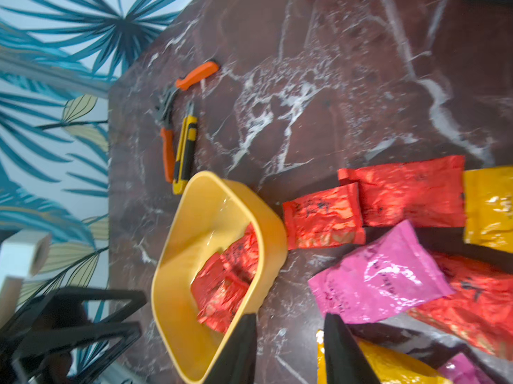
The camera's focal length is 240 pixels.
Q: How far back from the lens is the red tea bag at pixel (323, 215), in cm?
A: 24.7 cm.
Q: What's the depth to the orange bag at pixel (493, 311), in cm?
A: 16.1 cm.
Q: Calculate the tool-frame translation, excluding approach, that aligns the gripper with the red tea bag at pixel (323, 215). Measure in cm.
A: Right: 3.5 cm / down: 4.4 cm.
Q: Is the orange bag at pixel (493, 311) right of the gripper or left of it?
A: Right.
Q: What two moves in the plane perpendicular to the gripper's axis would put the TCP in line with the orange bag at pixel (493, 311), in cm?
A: Right: 14.0 cm / down: 5.3 cm.
